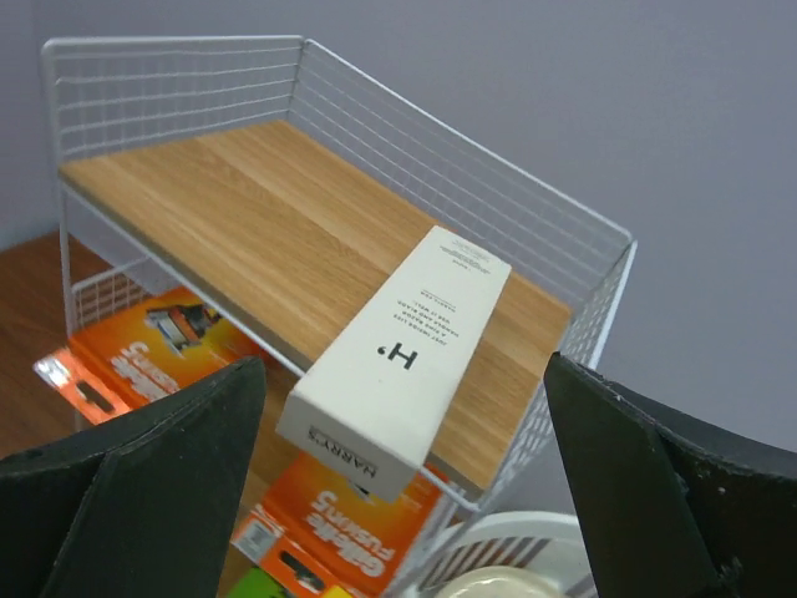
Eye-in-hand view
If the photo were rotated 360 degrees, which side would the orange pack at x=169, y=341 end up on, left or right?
left
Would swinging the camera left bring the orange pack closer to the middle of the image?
yes
